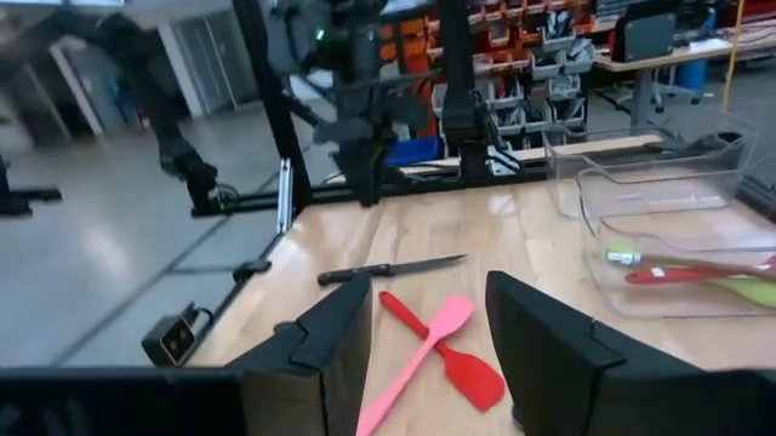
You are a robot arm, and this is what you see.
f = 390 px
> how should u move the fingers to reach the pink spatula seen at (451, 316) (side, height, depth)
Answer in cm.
right: 5.8cm; down: 19.8cm; forward: 27.4cm
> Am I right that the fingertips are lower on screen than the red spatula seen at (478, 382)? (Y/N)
N
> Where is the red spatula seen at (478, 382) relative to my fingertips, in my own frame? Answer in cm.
right: 7.2cm; down: 21.5cm; forward: 19.3cm
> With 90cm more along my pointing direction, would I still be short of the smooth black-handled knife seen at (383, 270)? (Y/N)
N
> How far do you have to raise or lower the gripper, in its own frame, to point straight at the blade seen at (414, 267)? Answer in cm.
down: 20.0cm
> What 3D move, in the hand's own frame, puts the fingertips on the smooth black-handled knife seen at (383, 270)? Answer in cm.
left: 2.0cm; down: 20.4cm; forward: 39.4cm
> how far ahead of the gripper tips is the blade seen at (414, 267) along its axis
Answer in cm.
~39.8cm
